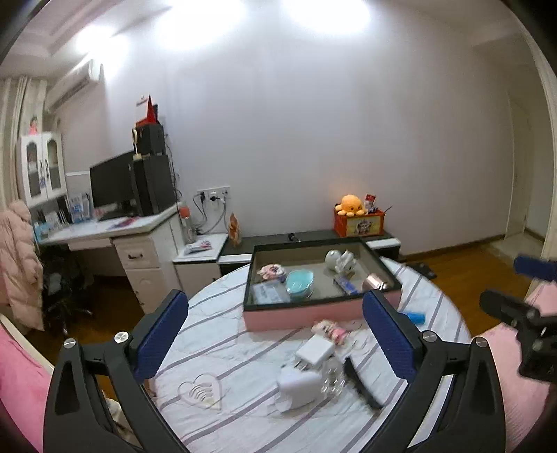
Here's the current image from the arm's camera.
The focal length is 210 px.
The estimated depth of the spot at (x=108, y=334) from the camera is 110cm.
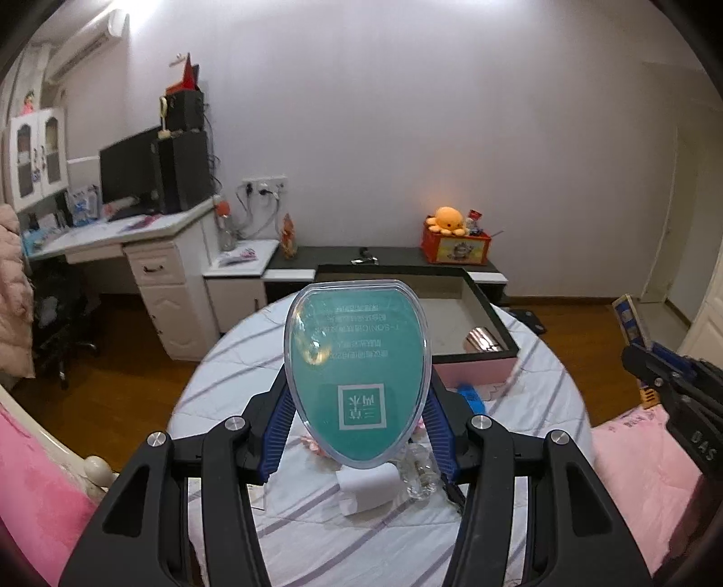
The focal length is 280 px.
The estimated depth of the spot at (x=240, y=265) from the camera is 122cm.
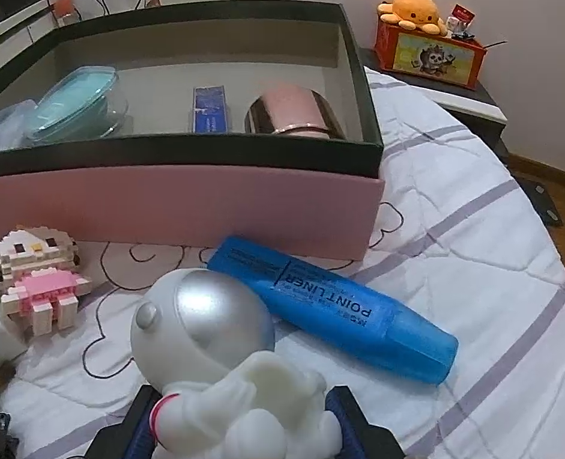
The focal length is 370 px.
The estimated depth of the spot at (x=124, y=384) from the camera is 12cm.
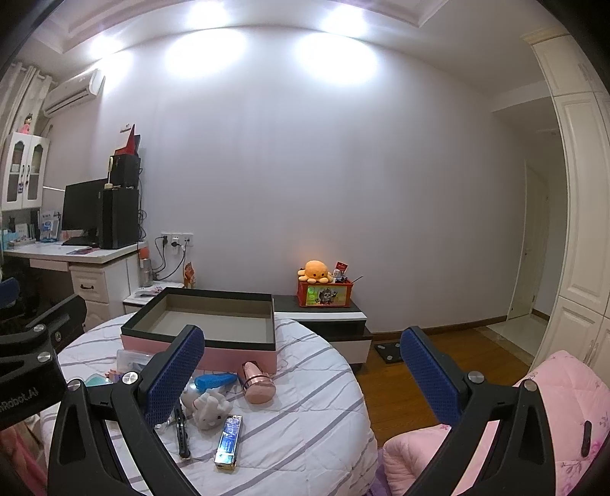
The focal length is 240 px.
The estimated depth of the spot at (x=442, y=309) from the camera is 188cm.
